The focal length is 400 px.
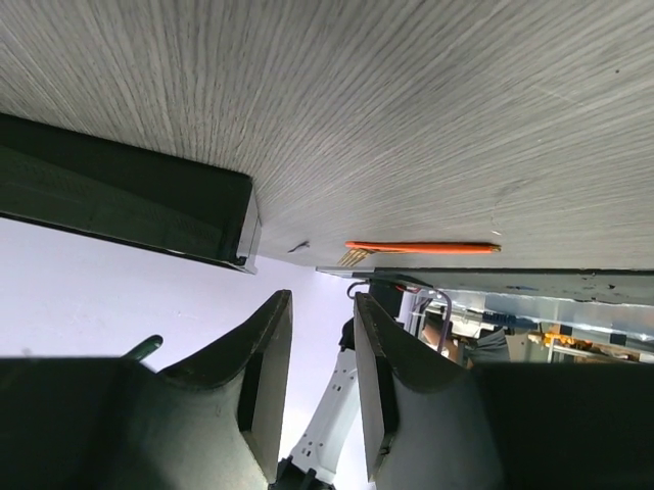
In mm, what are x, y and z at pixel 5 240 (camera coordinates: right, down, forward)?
(-638, -9, 782)

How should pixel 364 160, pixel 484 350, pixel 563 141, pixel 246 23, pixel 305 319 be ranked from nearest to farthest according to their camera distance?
pixel 246 23
pixel 563 141
pixel 364 160
pixel 305 319
pixel 484 350

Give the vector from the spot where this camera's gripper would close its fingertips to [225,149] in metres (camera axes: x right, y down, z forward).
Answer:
(-0.048, -0.065, 0.047)

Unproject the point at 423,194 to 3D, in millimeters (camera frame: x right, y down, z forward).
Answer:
(47, -25, 198)

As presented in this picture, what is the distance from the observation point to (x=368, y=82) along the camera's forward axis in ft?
0.358

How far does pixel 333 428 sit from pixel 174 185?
1.610ft

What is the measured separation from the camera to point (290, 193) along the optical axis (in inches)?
10.14

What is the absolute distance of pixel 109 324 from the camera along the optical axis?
0.838 metres

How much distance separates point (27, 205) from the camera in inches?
8.35

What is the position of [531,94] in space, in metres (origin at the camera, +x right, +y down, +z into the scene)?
(0.050, -0.037, 0.098)

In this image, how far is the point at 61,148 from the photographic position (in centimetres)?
21.8

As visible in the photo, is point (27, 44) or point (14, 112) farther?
point (14, 112)

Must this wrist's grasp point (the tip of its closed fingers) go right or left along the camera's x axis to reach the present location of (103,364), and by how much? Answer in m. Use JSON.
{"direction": "left", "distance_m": 0.017}

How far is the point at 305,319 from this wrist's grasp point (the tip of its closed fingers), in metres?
0.852

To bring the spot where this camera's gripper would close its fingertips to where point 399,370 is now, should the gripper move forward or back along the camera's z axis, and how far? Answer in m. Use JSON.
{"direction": "back", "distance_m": 0.078}

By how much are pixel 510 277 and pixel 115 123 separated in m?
0.366

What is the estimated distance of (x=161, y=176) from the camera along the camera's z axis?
0.226 metres

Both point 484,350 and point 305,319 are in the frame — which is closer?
point 305,319

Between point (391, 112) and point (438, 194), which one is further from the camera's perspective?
point (438, 194)

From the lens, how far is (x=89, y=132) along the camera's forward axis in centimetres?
21.4

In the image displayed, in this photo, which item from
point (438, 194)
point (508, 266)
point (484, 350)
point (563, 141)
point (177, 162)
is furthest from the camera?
point (484, 350)

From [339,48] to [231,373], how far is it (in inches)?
3.07

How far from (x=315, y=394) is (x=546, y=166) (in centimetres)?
94.4

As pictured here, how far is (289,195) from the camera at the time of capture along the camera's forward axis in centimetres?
26.5

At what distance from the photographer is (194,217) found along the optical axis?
228mm

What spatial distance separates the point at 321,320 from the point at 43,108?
0.853 m

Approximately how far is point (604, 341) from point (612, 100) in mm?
873
